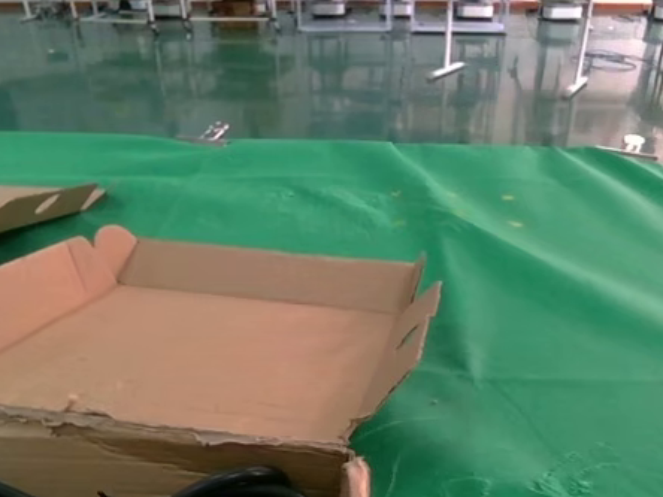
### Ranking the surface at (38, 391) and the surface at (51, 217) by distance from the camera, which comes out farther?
The surface at (51, 217)

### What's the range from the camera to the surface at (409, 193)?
58.3 cm

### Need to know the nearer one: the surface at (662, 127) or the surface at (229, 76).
The surface at (662, 127)

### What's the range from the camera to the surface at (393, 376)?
27.2 cm

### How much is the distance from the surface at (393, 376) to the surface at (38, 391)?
18.8 cm

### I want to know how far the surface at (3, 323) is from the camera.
36.0 cm

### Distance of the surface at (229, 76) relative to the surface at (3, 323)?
348.8 cm

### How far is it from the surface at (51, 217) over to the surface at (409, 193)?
33.2 cm

